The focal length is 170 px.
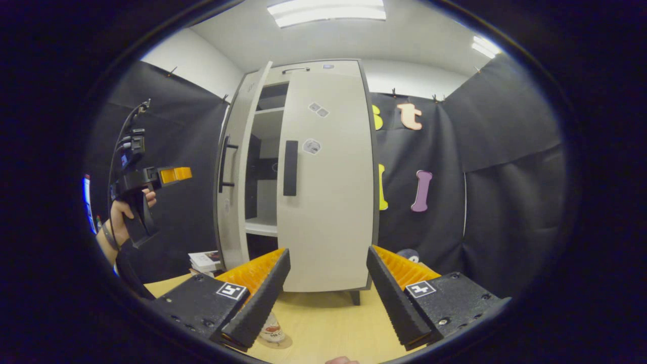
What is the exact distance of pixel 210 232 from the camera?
0.902 m

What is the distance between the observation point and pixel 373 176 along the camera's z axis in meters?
0.435

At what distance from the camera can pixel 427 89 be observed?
1.009 m

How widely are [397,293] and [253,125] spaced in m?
0.726

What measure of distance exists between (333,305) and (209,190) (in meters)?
1.083

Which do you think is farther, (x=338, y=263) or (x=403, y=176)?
(x=403, y=176)

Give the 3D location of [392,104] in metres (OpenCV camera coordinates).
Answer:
(0.529, -0.720, 1.041)

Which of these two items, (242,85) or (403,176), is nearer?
(242,85)

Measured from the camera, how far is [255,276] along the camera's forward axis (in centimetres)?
9.2

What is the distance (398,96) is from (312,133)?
44.32 inches

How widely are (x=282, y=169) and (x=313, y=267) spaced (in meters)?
0.311

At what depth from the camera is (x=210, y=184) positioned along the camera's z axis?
0.947 metres

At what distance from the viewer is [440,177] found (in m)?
0.906

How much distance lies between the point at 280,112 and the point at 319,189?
0.357 m

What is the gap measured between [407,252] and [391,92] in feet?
4.335

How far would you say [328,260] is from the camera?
1.331ft

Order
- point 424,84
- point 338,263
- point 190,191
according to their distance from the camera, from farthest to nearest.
point 424,84 → point 190,191 → point 338,263

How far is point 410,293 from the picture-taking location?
62 millimetres

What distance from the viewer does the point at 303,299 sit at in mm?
516

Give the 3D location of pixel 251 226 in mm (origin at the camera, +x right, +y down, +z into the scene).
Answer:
(-290, 181, 580)

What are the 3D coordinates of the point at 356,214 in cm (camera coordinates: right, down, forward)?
(8.6, 8.7, 42.3)

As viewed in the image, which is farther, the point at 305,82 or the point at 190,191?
the point at 190,191

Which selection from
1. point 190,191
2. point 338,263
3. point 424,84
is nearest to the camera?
point 338,263
